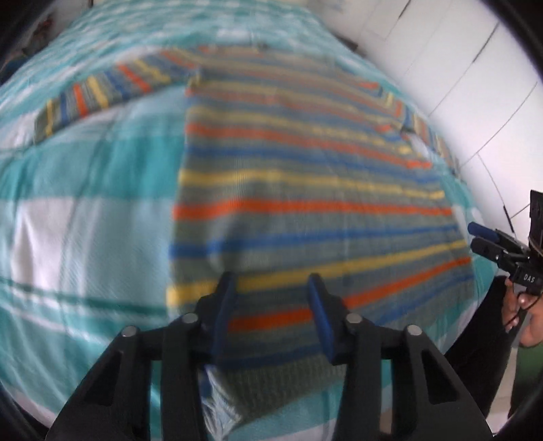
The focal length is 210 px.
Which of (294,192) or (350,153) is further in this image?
(350,153)

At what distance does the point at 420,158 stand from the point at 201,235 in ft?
1.12

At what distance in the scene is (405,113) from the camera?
1.171 ft

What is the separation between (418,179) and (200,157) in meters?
0.29

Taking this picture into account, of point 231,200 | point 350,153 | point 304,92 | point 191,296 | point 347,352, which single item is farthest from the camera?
point 304,92

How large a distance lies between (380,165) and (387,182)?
1.05 inches

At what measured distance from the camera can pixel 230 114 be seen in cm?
19.0

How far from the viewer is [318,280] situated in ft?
0.35

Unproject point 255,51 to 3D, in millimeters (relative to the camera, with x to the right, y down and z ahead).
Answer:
(-26, -327, 296)

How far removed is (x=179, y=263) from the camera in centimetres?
12.1

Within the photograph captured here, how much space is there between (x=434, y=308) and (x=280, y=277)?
0.19 m

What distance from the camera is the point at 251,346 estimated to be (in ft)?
0.36

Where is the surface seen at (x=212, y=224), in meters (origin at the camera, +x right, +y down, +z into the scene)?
(-0.037, 0.000, 0.136)

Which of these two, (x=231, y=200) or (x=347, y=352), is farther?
(x=231, y=200)

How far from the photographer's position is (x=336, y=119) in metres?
0.24

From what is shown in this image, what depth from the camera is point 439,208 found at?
23.7 cm

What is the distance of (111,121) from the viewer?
0.512ft

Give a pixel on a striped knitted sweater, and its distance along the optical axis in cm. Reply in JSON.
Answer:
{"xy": [305, 189], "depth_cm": 17.0}
